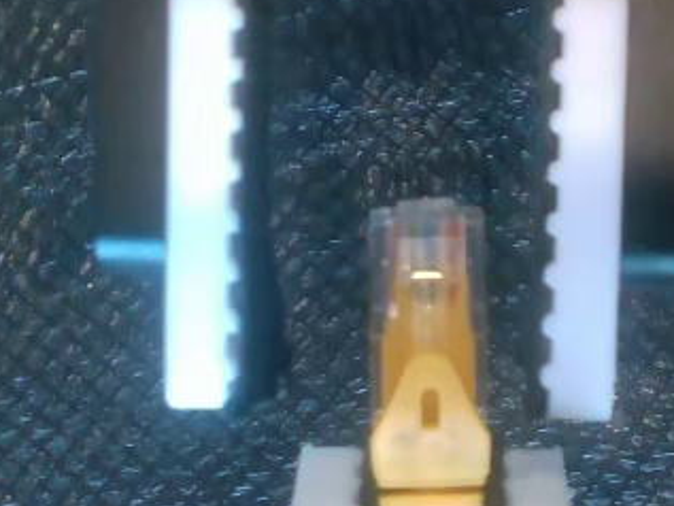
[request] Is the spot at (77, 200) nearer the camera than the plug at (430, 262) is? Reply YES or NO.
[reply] NO.
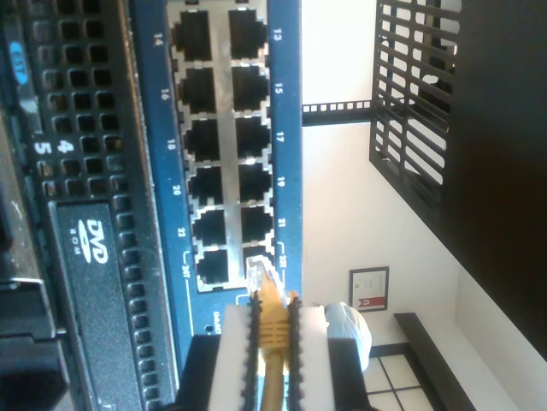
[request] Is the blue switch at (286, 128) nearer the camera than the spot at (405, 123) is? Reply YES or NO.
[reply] YES.
